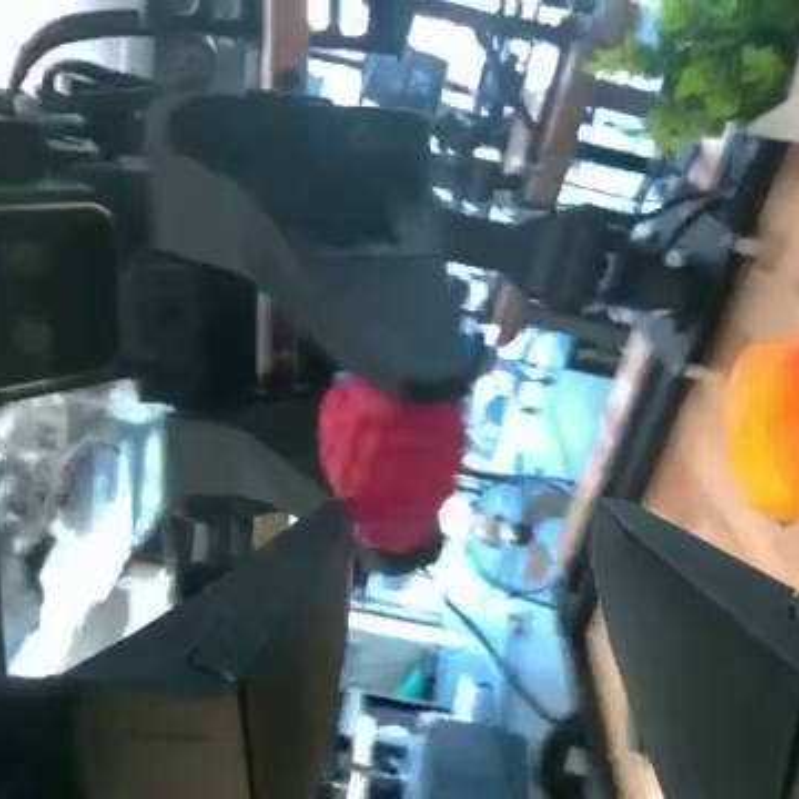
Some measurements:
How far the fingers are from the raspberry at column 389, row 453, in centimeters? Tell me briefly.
Close to 2.1cm.
